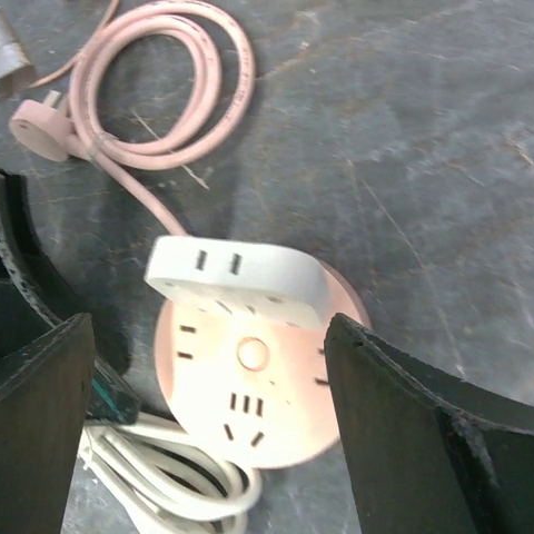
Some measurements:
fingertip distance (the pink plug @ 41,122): 6.9 inches
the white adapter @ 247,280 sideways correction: 0.5 inches right
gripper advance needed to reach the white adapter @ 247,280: 0.7 inches
